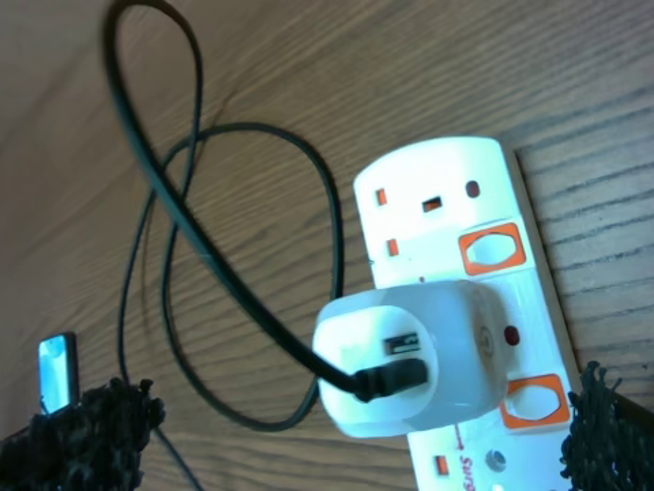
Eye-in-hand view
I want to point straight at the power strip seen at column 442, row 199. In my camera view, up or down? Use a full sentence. Pointing the TCP at the power strip seen at column 442, row 199 means moving it in the image up.
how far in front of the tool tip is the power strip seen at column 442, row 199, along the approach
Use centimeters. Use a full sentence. For the fingertips to be even with the power strip seen at column 442, row 199, the arm must advance 9.2 centimetres.
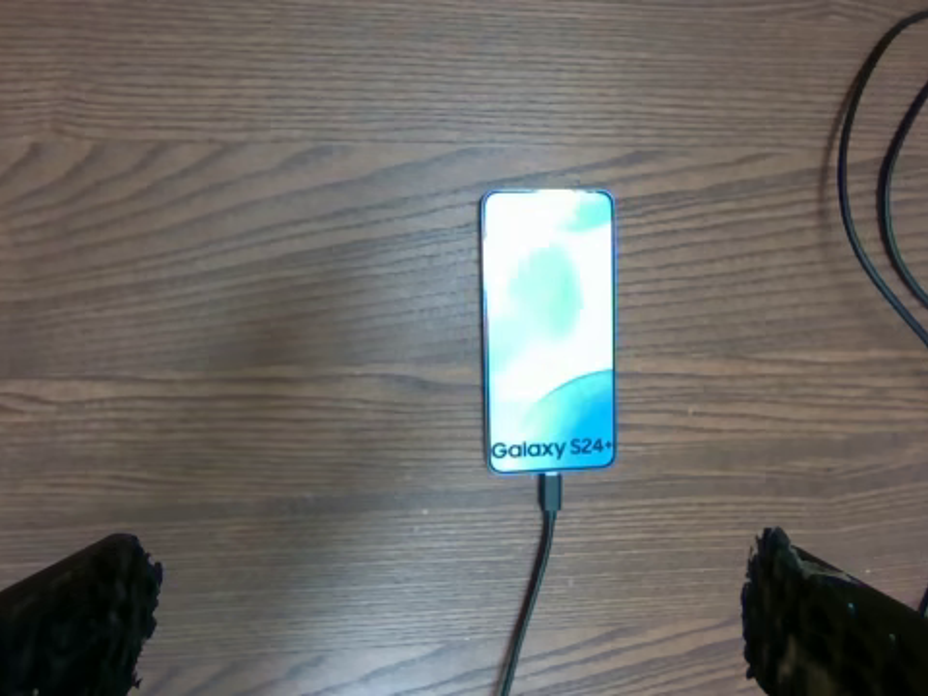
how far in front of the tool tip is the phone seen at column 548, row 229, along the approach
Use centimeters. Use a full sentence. For the fingertips to be even with the phone seen at column 548, row 229, the arm must advance 26.9 centimetres.
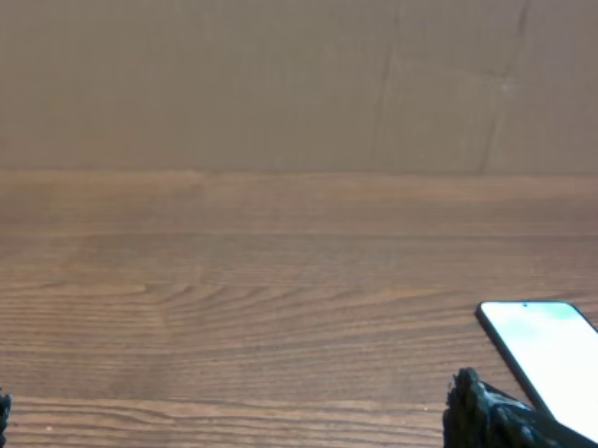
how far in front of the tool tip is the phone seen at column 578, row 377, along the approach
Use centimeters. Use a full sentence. For the fingertips to be even with the phone seen at column 578, row 377, the arm must advance 15.9 centimetres.
